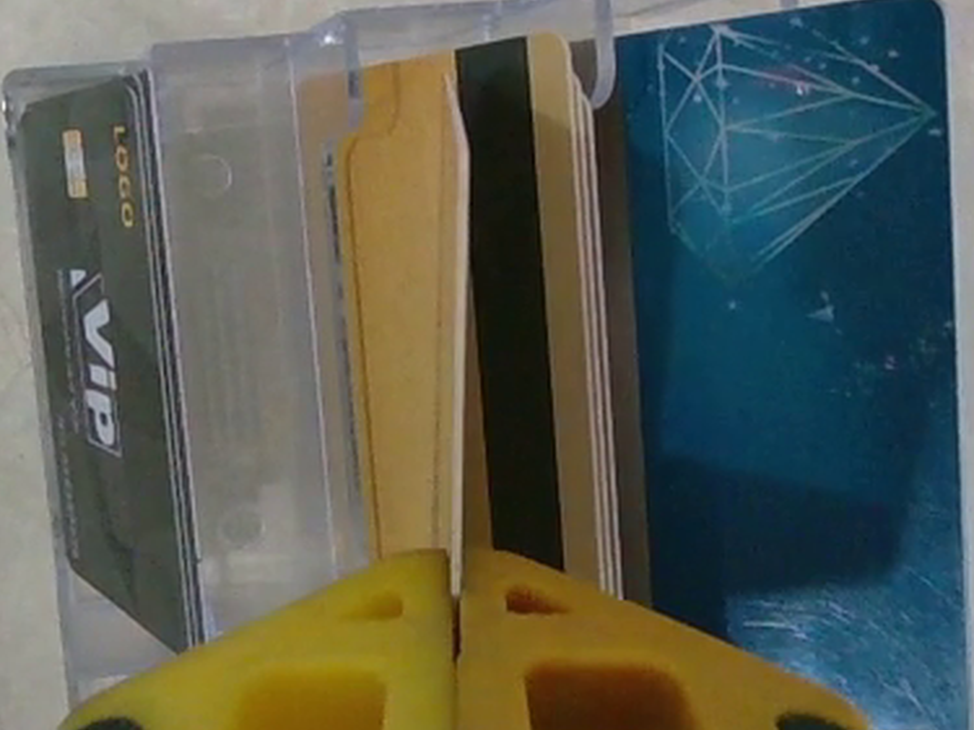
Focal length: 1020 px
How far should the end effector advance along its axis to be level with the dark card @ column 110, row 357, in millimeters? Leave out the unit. 67
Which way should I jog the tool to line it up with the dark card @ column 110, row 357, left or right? left
